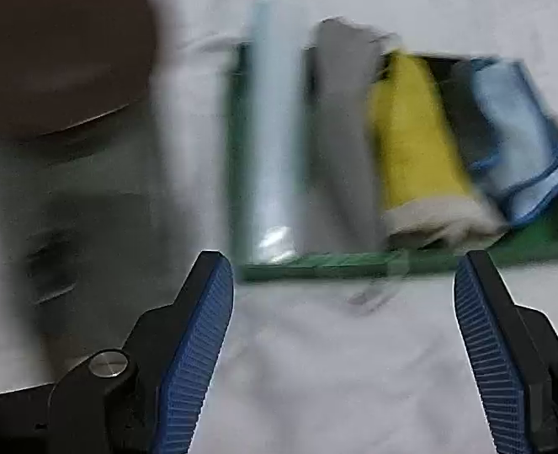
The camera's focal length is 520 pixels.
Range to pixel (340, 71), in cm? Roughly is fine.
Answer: 38 cm.
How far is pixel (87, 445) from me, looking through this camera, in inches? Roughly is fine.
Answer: 3 in.
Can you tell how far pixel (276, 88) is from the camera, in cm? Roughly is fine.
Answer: 38 cm.
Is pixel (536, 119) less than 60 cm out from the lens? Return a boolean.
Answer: True
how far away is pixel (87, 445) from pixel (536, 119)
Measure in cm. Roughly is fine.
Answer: 40 cm.
